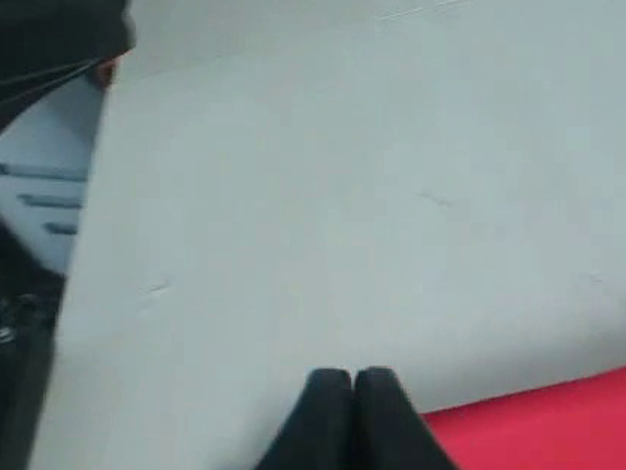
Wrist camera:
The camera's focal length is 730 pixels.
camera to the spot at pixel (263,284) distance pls 48.2 centimetres, roughly.
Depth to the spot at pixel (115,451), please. I'd estimate 42.0 centimetres.
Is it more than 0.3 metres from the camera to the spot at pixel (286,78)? Yes.
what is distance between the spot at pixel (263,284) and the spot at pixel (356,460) approx 38.3 centimetres
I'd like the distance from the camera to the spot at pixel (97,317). Its depth is about 49.7 centimetres.
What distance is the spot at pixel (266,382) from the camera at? It's 42.8 centimetres away.
